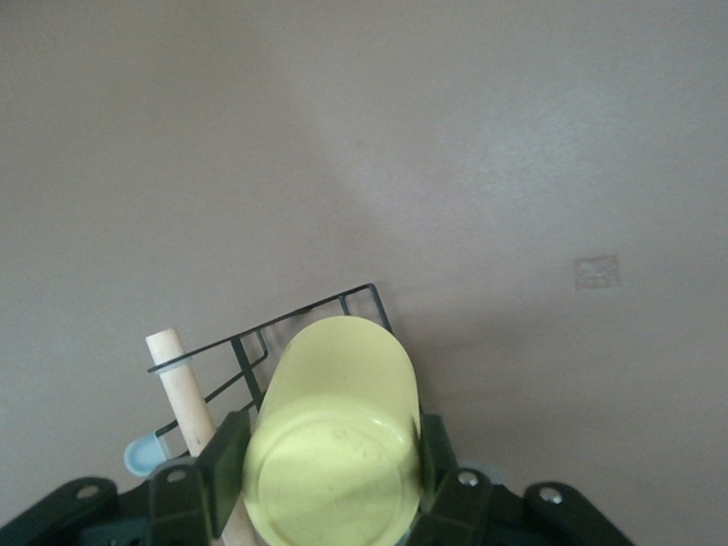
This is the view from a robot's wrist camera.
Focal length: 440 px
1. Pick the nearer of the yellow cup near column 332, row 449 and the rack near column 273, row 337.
the yellow cup
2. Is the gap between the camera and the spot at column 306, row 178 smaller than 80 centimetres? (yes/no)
yes
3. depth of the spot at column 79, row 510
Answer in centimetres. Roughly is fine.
10 centimetres
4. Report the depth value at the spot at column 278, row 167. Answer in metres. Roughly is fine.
0.37 metres
